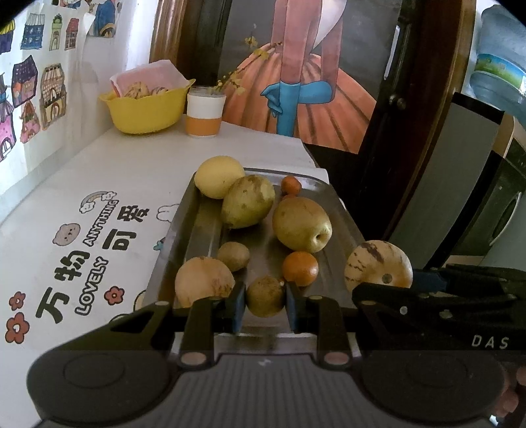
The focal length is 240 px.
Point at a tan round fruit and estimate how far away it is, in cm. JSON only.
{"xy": [204, 280], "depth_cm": 16.3}
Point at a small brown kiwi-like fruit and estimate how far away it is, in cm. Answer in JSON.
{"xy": [265, 295], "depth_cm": 13.4}
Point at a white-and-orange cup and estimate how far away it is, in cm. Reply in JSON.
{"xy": [204, 114], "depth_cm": 45.2}
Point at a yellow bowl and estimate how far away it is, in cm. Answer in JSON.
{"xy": [145, 109], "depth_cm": 39.0}
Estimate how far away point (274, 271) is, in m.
0.23
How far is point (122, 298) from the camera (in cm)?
17.0
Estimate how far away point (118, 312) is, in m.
0.16
